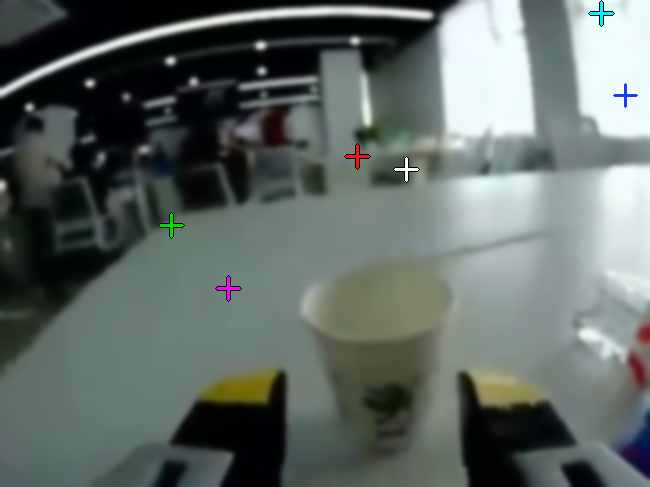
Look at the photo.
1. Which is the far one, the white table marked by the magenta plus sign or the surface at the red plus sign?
surface at the red plus sign
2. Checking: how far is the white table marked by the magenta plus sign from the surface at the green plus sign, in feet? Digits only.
1.8
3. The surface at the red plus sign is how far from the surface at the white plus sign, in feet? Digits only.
3.5
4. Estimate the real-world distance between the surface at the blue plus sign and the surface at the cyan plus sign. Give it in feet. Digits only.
2.4
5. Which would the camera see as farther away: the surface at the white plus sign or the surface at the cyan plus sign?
surface at the white plus sign
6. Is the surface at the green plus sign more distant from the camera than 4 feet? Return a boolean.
false
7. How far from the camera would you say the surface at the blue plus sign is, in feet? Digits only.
5.2
